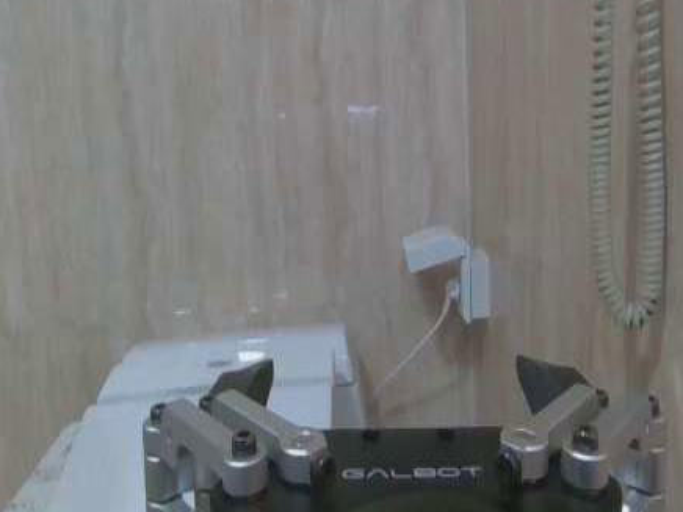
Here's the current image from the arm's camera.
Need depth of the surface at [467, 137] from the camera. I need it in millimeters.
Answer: Roughly 1020 millimeters.
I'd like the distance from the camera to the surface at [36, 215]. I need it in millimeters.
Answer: Roughly 1068 millimeters.
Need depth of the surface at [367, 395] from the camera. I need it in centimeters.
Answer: Roughly 108.5 centimeters.
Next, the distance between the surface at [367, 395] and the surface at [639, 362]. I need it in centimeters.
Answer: Roughly 69.8 centimeters.
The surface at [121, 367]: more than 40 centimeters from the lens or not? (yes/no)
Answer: Yes.
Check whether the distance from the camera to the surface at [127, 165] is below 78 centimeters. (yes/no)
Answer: No.
